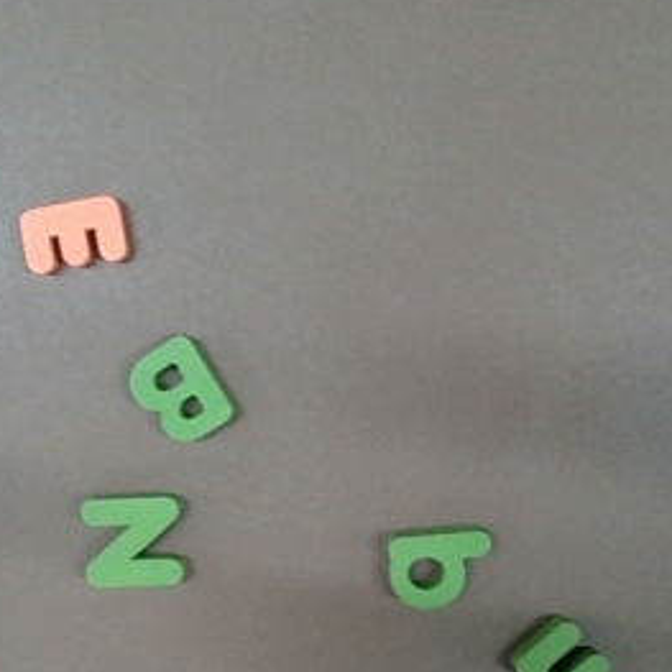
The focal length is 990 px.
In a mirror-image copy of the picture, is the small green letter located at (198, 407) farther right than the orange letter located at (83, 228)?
No.
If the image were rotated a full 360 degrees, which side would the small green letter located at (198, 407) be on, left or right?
Left.
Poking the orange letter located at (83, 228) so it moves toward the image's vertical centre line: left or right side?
Left.
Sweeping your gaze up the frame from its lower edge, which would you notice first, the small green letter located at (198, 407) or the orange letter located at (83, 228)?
The small green letter.
